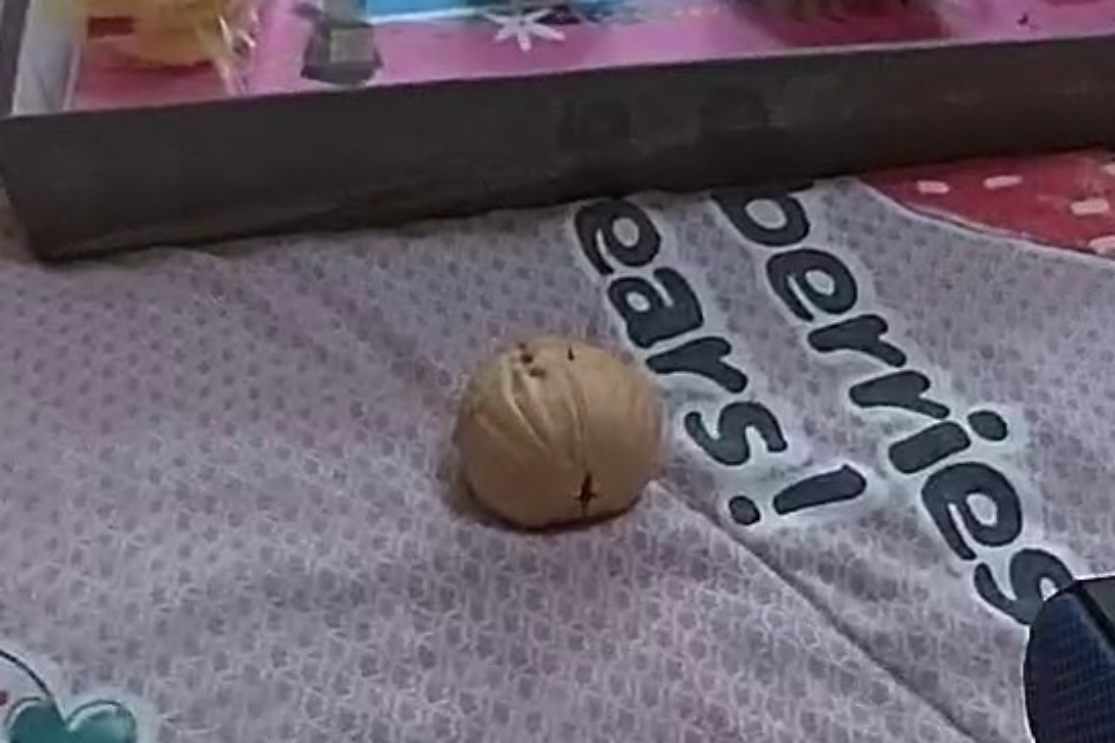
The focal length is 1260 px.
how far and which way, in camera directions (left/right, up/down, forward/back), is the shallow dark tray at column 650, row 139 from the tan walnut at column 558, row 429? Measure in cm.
2.1 right, 4.9 up and 5.8 forward
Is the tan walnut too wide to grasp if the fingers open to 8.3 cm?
No.
